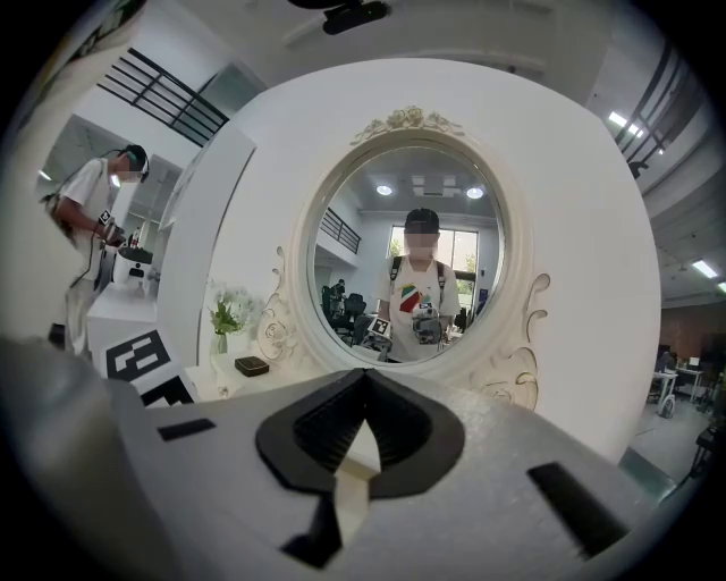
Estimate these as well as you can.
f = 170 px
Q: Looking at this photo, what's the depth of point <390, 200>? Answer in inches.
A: Relative to the camera, point <390, 200> sits at a depth of 15.9in.
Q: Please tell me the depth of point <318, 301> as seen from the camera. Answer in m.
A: Along the camera's viewing axis, point <318, 301> is 0.414m out.
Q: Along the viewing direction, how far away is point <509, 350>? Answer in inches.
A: Point <509, 350> is at a depth of 9.1in.
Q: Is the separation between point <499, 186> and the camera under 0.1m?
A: No.
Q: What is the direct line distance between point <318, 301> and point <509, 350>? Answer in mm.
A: The real-world distance between point <318, 301> and point <509, 350> is approximately 414mm.
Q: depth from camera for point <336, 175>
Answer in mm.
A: Relative to the camera, point <336, 175> sits at a depth of 433mm.
